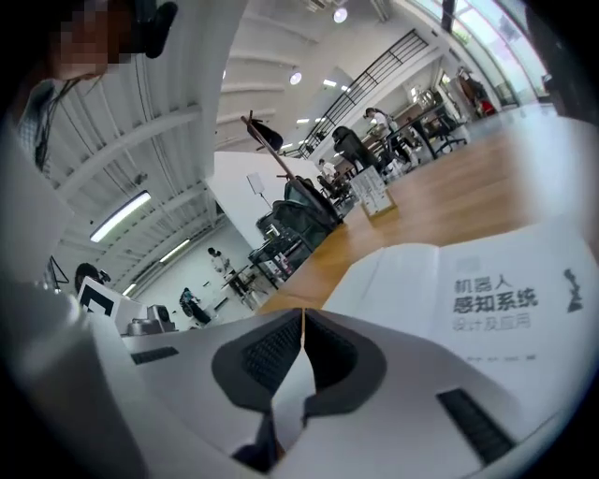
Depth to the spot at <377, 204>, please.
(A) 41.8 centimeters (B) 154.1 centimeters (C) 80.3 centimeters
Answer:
A
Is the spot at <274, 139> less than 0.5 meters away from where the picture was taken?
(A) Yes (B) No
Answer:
B
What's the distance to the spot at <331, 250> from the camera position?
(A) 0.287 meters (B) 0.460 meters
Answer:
B
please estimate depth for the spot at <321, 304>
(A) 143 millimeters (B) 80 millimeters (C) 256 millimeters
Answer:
C
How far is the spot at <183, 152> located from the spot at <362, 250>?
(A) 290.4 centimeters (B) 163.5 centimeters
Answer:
A
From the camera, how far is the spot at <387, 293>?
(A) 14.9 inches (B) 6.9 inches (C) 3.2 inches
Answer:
B
